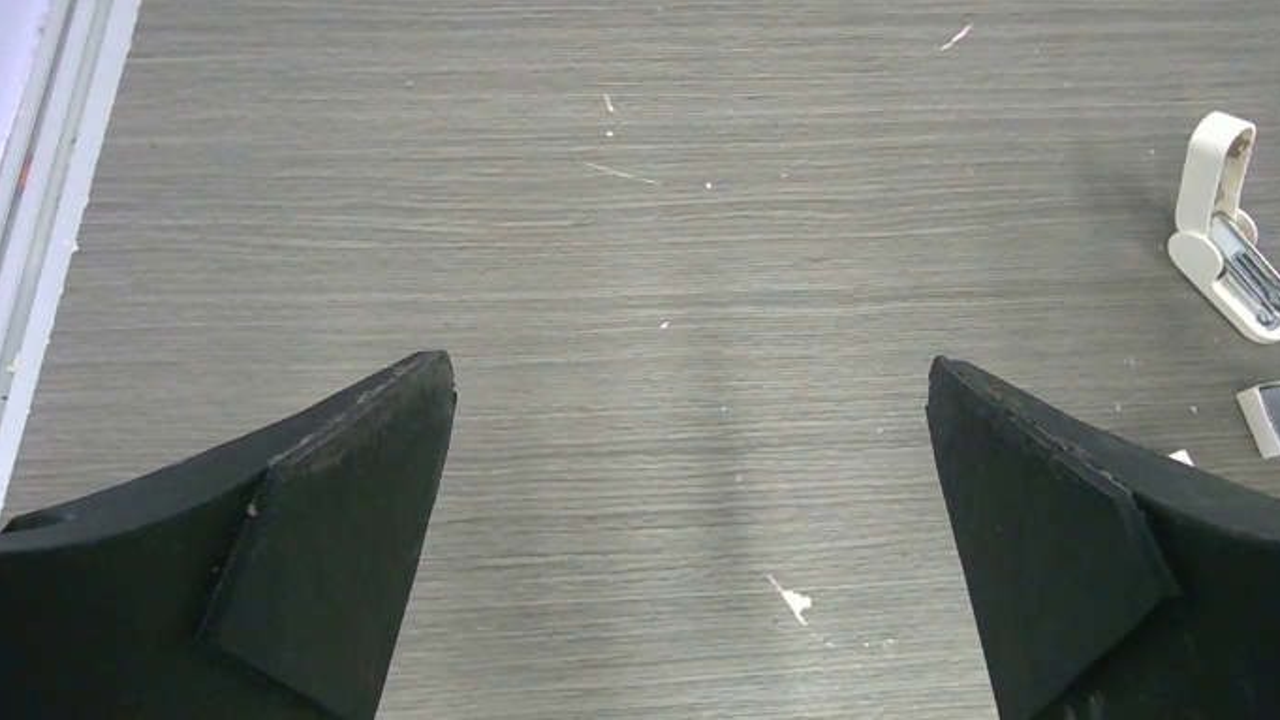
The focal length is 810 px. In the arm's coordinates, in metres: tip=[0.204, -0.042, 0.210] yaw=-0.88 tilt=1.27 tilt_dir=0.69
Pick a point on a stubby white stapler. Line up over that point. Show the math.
Stubby white stapler: pixel (1215, 254)
Where the gripper would land: (675, 505)
Error right in the picture: about 0.241 m
Error up in the picture: about 0.107 m
Picture right, in the arm's axes = (cos(yaw), sin(yaw)) = (cos(-0.88), sin(-0.88)) = (0.637, -0.771)
Picture up, in the arm's axes = (-sin(yaw), cos(yaw)) = (0.771, 0.637)
Move = error right * picture right + error up * picture up = 0.241 * (0.637, -0.771) + 0.107 * (0.771, 0.637) = (0.236, -0.118) m
Goal = tip + move = (0.204, -0.042) + (0.236, -0.118) = (0.440, -0.160) m
Distance to move = sqrt(0.236^2 + (-0.118)^2) = 0.264 m
Lined up before the move (within 0.02 m)? 0.264 >= 0.02, so no
